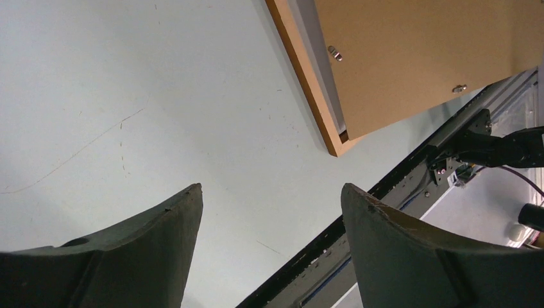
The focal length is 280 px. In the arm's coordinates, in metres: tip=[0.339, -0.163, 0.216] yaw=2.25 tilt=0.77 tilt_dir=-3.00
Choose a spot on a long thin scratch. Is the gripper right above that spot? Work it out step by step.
Long thin scratch: at (14, 192)
Going straight down, the gripper lands at: (196, 136)
Gap right in the image ≈ -0.177 m
Gap up in the image ≈ -0.041 m
Image right, in the arm's axes = (cos(yaw), sin(yaw)) = (cos(2.25), sin(2.25)) = (-0.628, 0.778)
Image up, in the arm's axes = (-sin(yaw), cos(yaw)) = (-0.778, -0.628)
Move = gap right × image right + gap up × image up = -0.177 × (-0.628, 0.778) + (-0.041) × (-0.778, -0.628) = (0.143, -0.112) m
Target = tip + move = (0.339, -0.163) + (0.143, -0.112) = (0.482, -0.275) m
Distance to move = √(0.143² + (-0.112)²) = 0.182 m
Lined up (within 0.02 m)? 0.182 ≥ 0.02, so no
